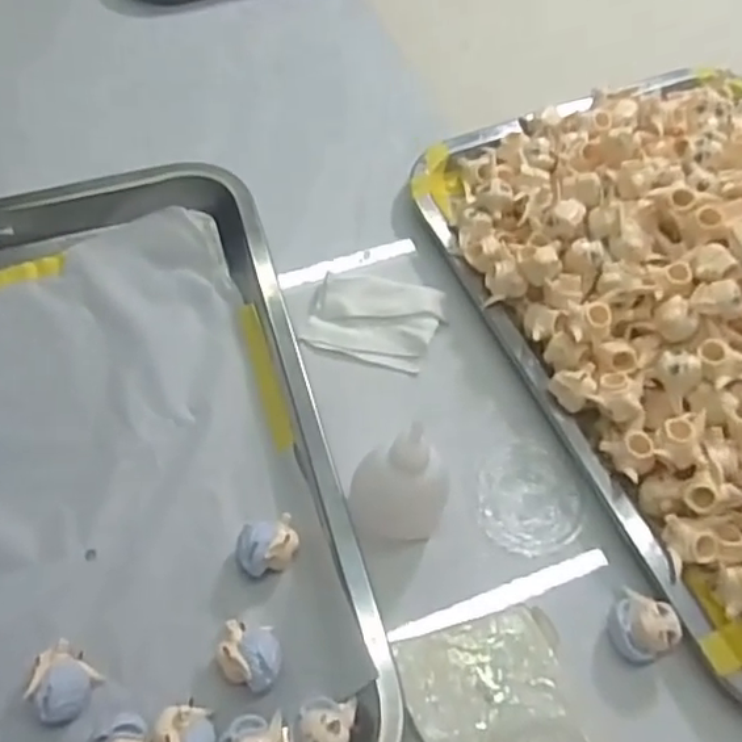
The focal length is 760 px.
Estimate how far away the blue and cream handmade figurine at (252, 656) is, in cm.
32.1
